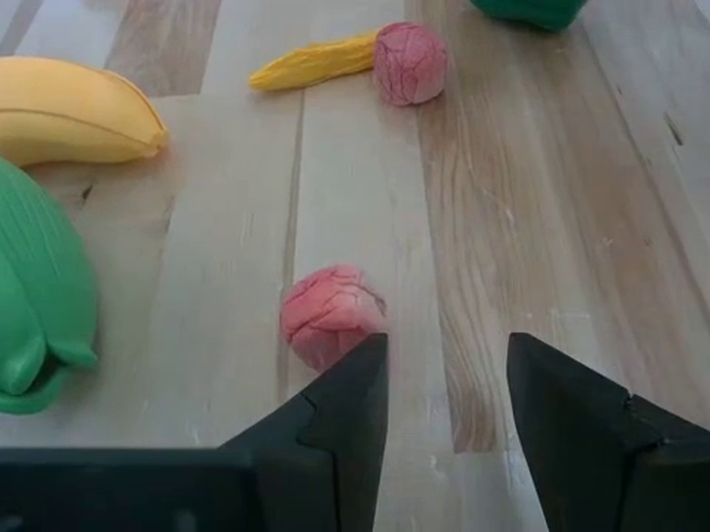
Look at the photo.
If the green pod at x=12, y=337 were shoved to the left across the picture, would it head toward the edge or the middle?
Answer:
the edge
With image rows numbered from the top starting at zero, is the row number of the green pod larger than that of the banana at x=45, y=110?
Answer:
yes
If the green pod were dragged vertically to the bottom of the photo, would the bottom-left quarter contain it?
Answer:
yes
From the camera's view, which side of the gripper is the banana on, right or left?
Answer:
left
If the arm jogs its gripper a bit to the right in the camera image, does that move it away from or toward the banana?
Answer:
away from
